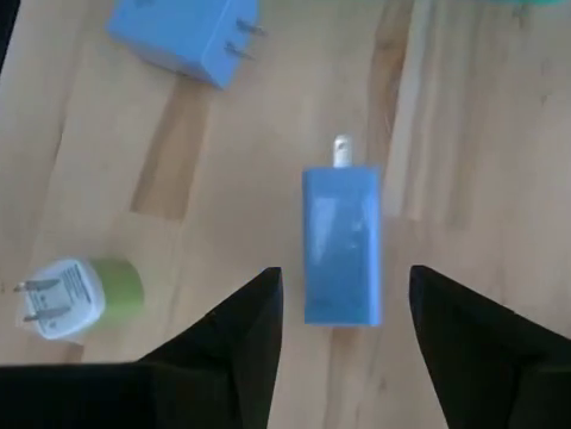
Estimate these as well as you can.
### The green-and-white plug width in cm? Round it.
3

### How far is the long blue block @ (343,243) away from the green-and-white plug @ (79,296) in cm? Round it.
11

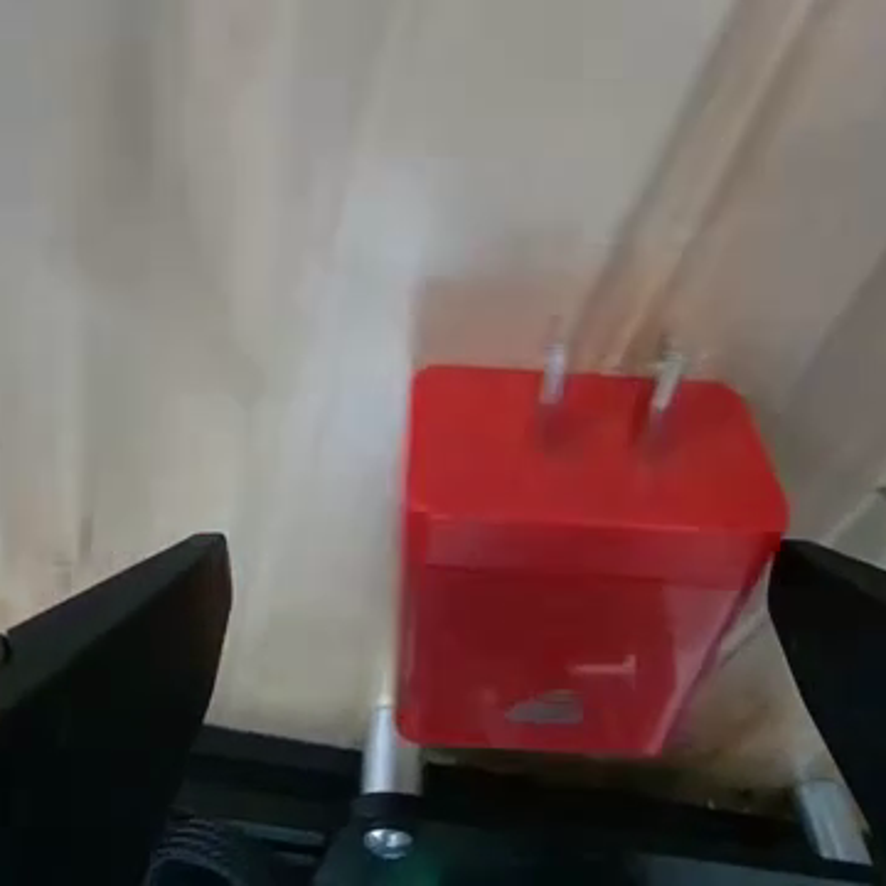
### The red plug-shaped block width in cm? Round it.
4

